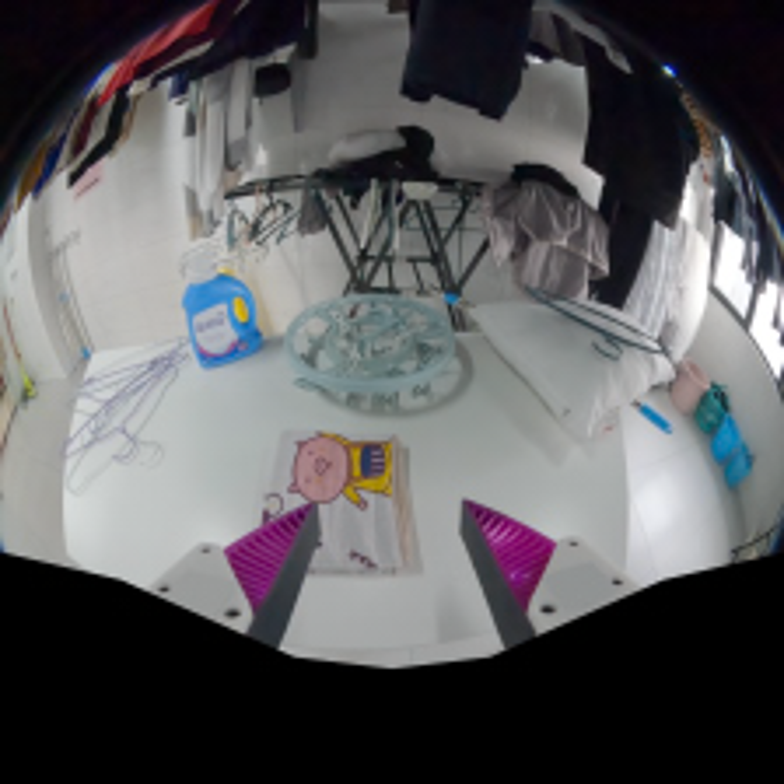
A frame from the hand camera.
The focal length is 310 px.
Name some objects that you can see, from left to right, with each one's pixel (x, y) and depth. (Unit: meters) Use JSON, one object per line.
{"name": "blue detergent bottle", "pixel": [218, 309], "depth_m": 0.502}
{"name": "gray cloth", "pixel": [309, 218], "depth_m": 1.106}
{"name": "white pillow", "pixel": [358, 145], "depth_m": 0.907}
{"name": "black drying rack", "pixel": [362, 260], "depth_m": 1.442}
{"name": "black clothing", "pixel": [411, 162], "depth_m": 0.942}
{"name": "black clothing", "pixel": [540, 173], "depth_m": 0.929}
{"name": "gray cloth", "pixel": [551, 239], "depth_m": 0.890}
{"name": "white pillow", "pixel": [554, 355], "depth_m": 0.473}
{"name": "black pants", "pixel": [628, 229], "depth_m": 0.872}

